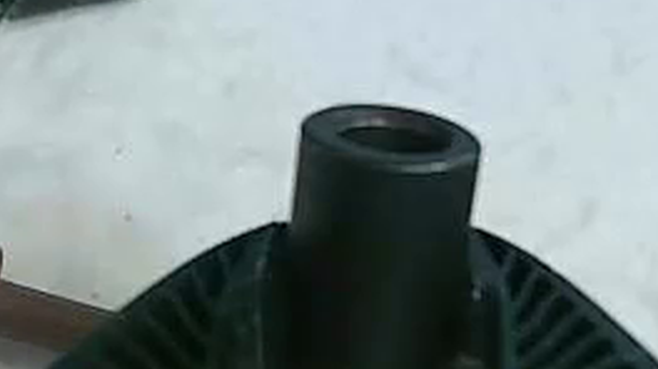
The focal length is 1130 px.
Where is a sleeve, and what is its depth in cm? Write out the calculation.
Location: (372, 230)
Edges: (265, 294), (482, 294)
Size in pixels = 482 - 265 = 217 px
Actual size ≈ 2.3 cm
Depth = focal length * actual size / size in pixels = 1130 * 2.3 / 217 = 12.0 cm
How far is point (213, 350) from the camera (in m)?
0.106
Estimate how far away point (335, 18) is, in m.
0.290
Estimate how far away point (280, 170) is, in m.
0.253
